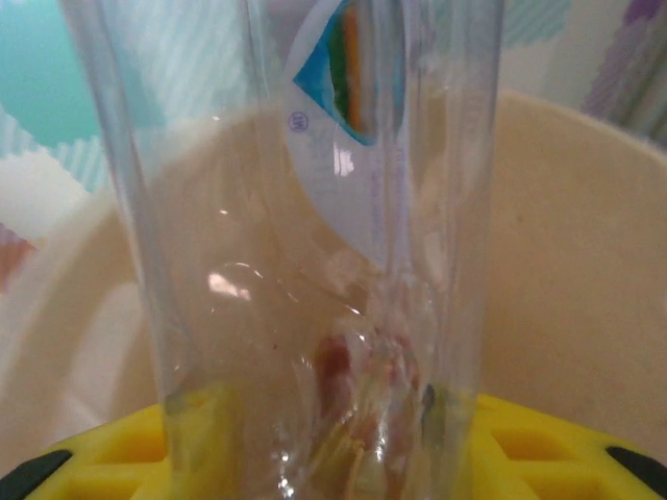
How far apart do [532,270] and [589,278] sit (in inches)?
1.36

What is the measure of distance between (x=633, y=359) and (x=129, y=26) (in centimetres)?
30.8

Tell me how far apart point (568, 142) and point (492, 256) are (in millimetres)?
93

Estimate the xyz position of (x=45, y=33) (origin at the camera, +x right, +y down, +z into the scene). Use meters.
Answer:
(-0.152, -0.117, 0.218)

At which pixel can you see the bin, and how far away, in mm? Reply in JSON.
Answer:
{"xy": [584, 271], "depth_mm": 203}

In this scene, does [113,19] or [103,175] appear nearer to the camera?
[113,19]

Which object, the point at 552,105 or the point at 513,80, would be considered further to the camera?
the point at 513,80

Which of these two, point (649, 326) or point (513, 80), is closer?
point (649, 326)

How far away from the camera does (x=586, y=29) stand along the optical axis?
0.845 ft

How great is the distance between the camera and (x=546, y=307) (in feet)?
0.786

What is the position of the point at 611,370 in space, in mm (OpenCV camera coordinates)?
(143, 60, 205)

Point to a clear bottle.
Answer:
(313, 209)

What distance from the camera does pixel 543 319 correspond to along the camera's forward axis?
246mm

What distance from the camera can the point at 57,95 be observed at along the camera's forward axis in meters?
0.248

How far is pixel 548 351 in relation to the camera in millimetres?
254

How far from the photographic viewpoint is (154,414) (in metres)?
0.074

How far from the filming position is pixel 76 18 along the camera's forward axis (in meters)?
0.211

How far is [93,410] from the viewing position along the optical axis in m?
0.170
